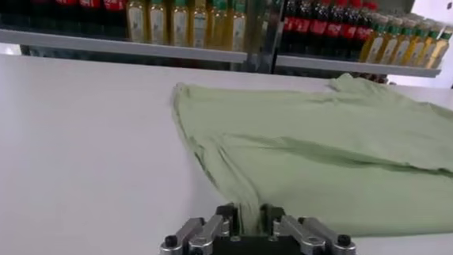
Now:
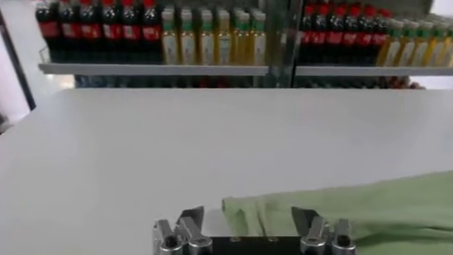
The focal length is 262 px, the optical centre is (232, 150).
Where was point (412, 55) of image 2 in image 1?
[393, 52]
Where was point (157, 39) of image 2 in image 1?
[121, 10]
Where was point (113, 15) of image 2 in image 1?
out of view
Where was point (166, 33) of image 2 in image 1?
[132, 5]
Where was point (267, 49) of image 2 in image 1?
[246, 34]
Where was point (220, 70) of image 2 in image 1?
[193, 52]
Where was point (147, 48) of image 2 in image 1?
[108, 20]
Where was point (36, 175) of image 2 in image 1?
out of view
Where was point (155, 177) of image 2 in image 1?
[85, 181]
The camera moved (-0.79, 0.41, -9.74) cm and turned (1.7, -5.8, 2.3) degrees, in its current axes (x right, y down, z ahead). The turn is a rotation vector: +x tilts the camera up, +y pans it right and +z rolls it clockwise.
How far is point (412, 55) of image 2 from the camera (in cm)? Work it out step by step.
Match in image 1: (393, 52)
Lens distortion: small
Without the rotation = (393, 52) rotated by (-1.7, 5.8, -2.3) degrees = (426, 47)
Shift in x = 426 - 412 = 14 px
Pixels from centre = 426 - 232 = 194 px
Depth = (focal length × move right - pixels from centre × move ahead) / shift = (262 × (-0.79) - 194 × (-9.74)) / 14 = (-206.98 - (-1889.56)) / 14 = 1682.58 / 14 = 120.2 cm
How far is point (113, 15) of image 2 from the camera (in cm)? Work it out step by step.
Match in image 1: out of view, so can't triangulate
Depth by eye ≈ 94.2 cm
